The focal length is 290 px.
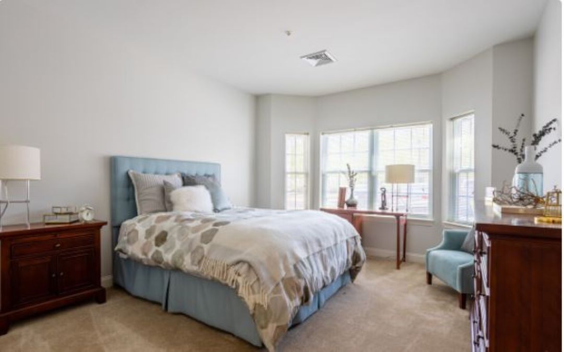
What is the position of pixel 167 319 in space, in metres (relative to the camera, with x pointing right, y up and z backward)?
(-0.96, -1.21, -2.39)

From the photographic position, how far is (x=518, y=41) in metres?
3.08

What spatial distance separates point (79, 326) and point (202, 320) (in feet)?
3.18

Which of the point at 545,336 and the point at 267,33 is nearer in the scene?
the point at 545,336

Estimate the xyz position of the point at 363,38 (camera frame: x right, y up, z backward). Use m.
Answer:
(0.87, 1.48, -3.07)

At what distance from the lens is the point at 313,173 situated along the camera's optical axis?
516cm

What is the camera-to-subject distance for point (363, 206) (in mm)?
4754

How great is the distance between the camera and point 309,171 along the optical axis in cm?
517

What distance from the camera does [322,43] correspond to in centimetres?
319

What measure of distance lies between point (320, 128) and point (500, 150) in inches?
106

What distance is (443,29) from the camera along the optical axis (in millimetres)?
2869

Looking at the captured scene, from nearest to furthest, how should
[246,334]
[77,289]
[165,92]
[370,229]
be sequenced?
[246,334] < [77,289] < [165,92] < [370,229]

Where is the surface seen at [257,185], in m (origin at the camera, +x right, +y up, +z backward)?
(-0.44, -0.18, -5.14)

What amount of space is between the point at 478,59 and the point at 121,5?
12.8ft

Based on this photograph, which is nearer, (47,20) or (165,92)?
(47,20)

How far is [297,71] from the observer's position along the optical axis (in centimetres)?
402

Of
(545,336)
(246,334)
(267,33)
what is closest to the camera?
(545,336)

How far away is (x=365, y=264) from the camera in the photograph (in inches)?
161

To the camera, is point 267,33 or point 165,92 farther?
point 165,92

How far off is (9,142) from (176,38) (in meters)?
1.83

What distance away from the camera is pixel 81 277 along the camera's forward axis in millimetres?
2562

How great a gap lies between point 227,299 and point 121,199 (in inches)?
71.7

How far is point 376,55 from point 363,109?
131 cm
